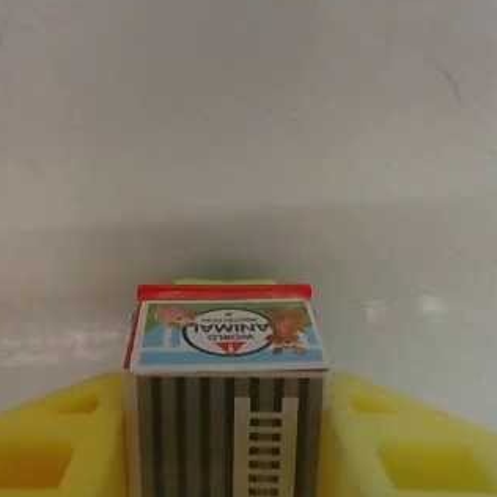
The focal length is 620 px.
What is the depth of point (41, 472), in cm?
7.2
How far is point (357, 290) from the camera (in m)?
0.112
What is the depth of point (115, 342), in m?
0.116
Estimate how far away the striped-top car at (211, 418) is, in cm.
7.7
